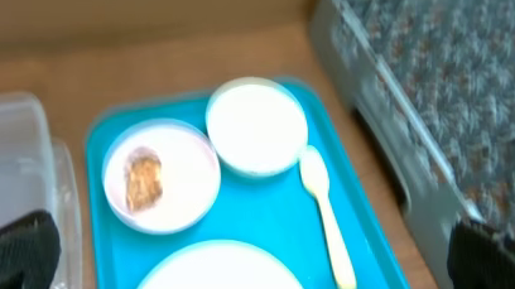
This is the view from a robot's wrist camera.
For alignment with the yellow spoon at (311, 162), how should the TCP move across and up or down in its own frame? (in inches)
2.7 in to the right, then 9.1 in down
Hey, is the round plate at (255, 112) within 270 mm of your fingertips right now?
no
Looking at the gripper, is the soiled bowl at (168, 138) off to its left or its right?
left
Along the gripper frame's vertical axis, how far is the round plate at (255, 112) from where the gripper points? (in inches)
7.5 in down
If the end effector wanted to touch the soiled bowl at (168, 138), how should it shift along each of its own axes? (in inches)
3.9 in to the left, then 7.3 in down, then 12.8 in forward
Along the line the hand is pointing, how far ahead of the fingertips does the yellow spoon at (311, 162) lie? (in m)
about 0.341 m
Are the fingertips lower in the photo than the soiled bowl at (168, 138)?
yes
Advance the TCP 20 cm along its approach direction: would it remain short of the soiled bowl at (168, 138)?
yes
